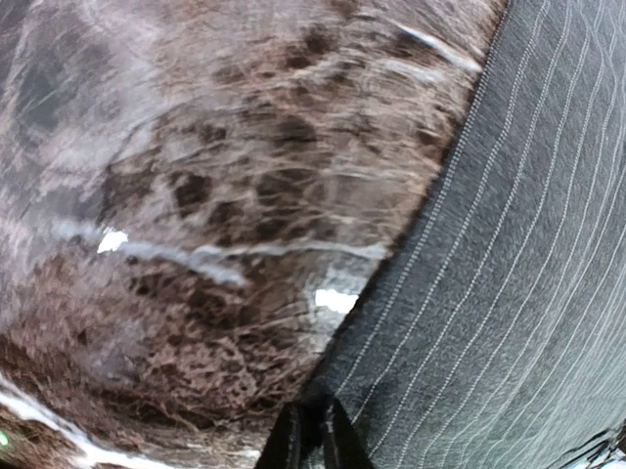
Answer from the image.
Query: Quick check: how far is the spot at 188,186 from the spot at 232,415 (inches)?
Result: approx 2.6in
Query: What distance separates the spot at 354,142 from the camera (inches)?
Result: Around 2.9in.
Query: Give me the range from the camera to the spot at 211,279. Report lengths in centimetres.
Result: Roughly 7.4cm from the viewpoint.
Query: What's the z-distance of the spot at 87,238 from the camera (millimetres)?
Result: Maybe 64mm.
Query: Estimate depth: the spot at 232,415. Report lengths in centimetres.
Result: It's roughly 8.8cm from the lens.
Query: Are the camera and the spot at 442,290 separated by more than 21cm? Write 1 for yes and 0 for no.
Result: 0
